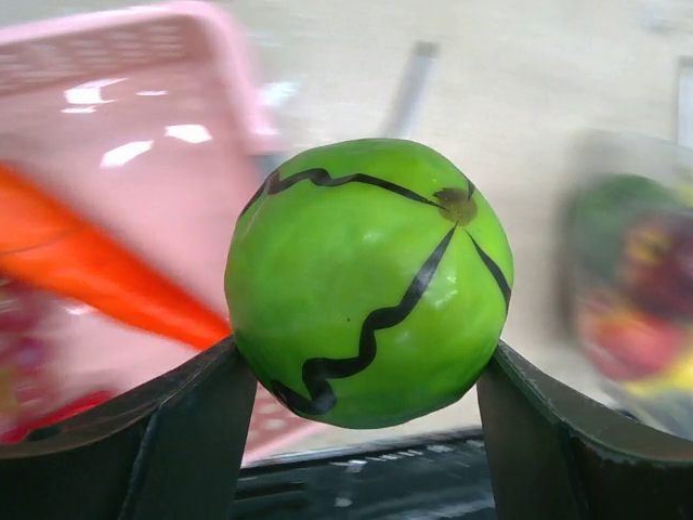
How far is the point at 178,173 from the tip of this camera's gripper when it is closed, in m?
0.183

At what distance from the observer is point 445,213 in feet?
0.338

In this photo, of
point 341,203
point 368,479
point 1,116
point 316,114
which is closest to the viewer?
point 341,203

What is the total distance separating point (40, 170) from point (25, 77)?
0.174 ft

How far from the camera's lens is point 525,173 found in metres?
0.356

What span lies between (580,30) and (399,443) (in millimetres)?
355

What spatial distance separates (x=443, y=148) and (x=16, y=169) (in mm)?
246

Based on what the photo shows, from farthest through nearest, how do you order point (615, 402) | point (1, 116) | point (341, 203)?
point (615, 402) > point (1, 116) > point (341, 203)

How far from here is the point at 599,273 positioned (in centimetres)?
33.0

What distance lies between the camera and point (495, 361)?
114mm

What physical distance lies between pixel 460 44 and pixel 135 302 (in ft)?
0.856

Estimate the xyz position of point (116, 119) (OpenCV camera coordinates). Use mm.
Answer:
(-123, -76, 264)

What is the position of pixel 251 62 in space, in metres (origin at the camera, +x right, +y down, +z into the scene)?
(-0.055, -0.116, 0.279)

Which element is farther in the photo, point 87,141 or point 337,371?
point 87,141

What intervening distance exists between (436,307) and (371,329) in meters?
0.015

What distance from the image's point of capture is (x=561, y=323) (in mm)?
404

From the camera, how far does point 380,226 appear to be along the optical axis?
0.327 ft

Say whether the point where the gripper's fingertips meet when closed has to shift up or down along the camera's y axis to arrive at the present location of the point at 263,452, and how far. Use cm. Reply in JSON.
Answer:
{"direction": "down", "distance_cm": 7.7}

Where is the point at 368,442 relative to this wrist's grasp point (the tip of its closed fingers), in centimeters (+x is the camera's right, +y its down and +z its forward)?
(1.1, 11.9, 22.0)

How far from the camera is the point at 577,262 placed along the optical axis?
359 millimetres

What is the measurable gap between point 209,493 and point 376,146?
0.287ft

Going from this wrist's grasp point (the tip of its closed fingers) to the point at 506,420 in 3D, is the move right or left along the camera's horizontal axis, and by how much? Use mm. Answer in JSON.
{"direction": "right", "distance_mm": 29}

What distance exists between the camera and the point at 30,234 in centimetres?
22.6

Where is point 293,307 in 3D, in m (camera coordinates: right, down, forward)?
(-0.011, 0.010, 0.101)

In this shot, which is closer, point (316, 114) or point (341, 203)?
point (341, 203)

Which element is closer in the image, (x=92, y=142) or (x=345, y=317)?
(x=345, y=317)

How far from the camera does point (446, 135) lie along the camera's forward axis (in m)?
0.327
